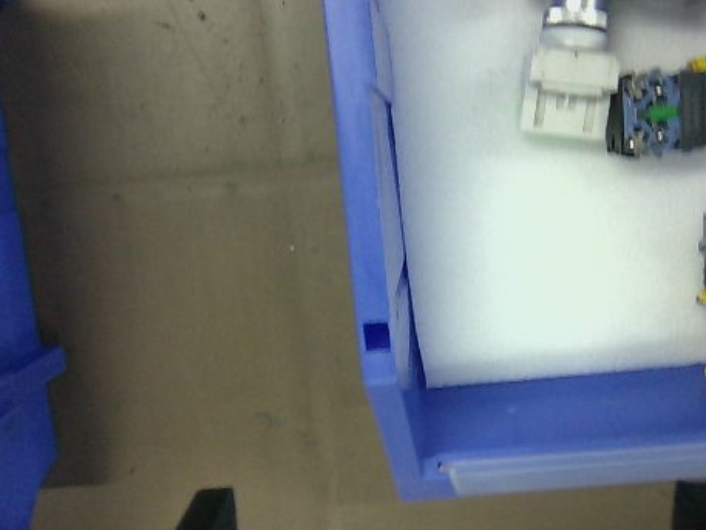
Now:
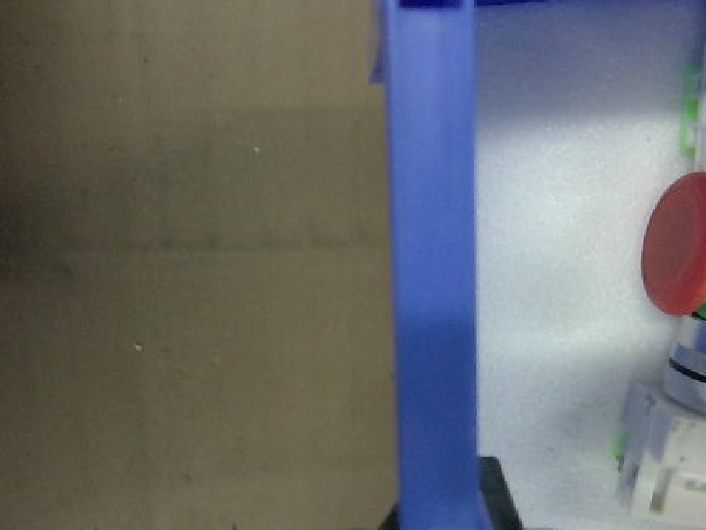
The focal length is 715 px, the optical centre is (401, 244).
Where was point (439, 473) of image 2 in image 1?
moved
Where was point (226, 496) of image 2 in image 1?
hidden
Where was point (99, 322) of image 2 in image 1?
[259, 228]
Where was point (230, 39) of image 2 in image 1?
out of view
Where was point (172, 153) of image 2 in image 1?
[309, 79]
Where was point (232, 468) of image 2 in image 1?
hidden
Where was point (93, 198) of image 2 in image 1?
[249, 123]
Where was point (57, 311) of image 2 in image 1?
[226, 221]
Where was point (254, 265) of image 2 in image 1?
hidden
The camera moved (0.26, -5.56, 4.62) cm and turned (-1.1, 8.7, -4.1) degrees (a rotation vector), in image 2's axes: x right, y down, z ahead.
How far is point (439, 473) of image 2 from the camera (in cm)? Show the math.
Same point in image 1: it moved, so can't triangulate
Depth ≈ 9.4 cm
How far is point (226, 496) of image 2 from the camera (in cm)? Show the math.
Same point in image 1: hidden, so can't triangulate
Depth ≈ 32.9 cm
